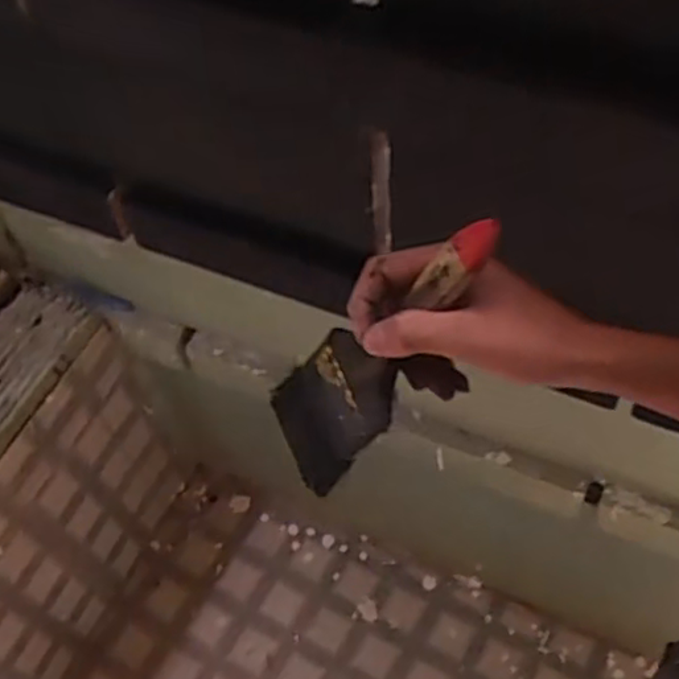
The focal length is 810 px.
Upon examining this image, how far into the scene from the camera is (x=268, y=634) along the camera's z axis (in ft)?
4.708

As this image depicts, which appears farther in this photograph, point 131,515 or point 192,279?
point 131,515

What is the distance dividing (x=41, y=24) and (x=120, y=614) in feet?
3.327

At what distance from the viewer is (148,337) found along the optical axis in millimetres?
1232

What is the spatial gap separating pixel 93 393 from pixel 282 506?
46.9 cm

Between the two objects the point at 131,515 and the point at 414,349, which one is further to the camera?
the point at 131,515

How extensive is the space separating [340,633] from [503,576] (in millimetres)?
316

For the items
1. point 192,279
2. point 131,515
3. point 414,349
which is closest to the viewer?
point 414,349

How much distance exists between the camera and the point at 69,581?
52.47 inches

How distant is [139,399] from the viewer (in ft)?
4.526

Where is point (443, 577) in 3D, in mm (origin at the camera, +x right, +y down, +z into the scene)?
(194, 447, 1471)

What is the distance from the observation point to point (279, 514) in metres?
1.579

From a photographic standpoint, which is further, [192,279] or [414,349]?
[192,279]

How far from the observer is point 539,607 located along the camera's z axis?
142.4cm

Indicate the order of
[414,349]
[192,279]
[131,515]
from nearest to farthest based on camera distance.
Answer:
[414,349]
[192,279]
[131,515]

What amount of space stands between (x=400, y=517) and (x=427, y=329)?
1083mm

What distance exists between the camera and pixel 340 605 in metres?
1.464

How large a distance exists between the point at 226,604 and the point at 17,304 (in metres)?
0.656

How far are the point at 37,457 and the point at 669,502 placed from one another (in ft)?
2.840

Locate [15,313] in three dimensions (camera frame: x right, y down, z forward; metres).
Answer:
(-0.460, -0.031, 1.202)

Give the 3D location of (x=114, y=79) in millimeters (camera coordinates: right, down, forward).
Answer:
(-213, -243, 829)

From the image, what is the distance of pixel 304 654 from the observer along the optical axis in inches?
55.49

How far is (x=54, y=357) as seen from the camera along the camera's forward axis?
3.796 ft
